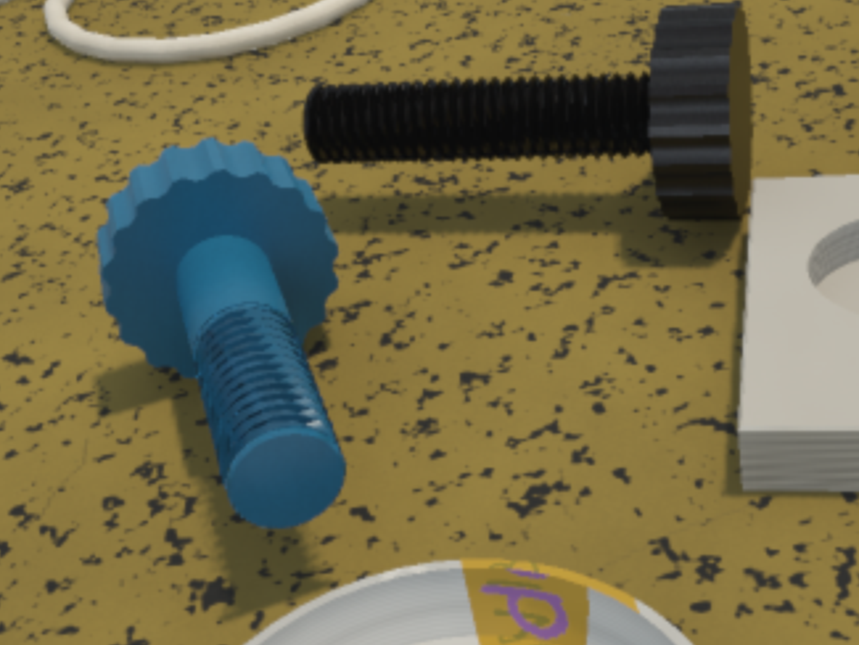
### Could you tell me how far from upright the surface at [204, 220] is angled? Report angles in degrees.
Approximately 0°

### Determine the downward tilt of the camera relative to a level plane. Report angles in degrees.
Approximately 33°

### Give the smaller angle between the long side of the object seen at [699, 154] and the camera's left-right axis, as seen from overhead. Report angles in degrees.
Approximately 16°

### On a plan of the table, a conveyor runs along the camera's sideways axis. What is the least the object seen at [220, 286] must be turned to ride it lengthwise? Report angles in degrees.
Approximately 74°

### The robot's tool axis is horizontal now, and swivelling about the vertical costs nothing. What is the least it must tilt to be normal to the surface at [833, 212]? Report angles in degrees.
Approximately 89°

